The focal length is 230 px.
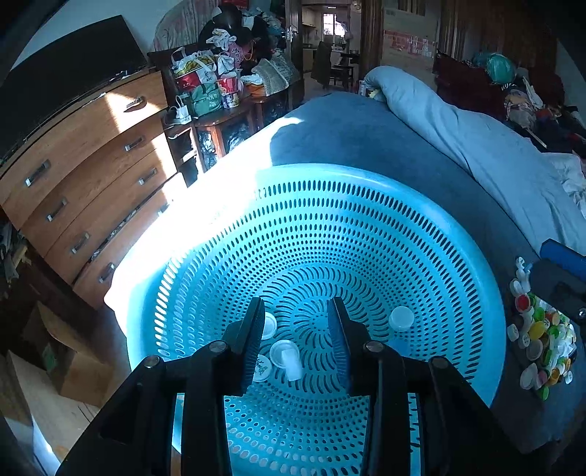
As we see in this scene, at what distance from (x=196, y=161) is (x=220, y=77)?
57.2 cm

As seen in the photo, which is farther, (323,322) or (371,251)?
(371,251)

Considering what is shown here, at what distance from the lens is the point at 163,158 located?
2.824 feet

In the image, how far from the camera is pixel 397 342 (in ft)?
0.73

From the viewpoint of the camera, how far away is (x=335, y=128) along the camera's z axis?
2.105ft

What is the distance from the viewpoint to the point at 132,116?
563 mm

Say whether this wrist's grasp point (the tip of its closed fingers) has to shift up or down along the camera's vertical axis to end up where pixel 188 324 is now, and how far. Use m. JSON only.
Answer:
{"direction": "down", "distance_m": 0.040}

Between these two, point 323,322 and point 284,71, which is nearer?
point 323,322

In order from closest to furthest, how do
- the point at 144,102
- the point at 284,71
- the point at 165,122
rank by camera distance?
the point at 144,102 < the point at 165,122 < the point at 284,71

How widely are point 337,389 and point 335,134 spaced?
2.110 feet

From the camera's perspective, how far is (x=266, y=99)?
4.142 feet

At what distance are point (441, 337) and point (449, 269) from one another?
0.08m

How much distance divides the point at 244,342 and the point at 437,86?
1.74m

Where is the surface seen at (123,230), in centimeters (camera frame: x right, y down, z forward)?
(-73.8, -7.6, 77.7)

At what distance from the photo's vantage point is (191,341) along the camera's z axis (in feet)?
0.61

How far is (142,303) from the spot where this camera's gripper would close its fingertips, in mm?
121

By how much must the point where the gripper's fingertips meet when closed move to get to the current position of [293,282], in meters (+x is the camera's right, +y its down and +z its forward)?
(0.002, 0.010, 0.153)

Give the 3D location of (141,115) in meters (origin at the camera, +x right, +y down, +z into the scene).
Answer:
(-0.573, -0.500, 0.598)

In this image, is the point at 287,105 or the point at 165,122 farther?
the point at 287,105

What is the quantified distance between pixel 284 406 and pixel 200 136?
1270mm

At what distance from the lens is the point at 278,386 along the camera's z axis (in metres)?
0.20

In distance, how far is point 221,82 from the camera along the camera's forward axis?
100.8 cm

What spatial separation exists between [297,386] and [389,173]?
48.0 cm

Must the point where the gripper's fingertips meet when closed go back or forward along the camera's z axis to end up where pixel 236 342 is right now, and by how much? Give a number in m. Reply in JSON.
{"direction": "back", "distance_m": 0.049}

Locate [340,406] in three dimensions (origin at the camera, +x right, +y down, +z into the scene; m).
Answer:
(0.049, 0.160, 0.182)

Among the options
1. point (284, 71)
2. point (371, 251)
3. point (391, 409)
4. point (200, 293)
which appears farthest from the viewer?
point (284, 71)

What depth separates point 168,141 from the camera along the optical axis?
89.9 centimetres
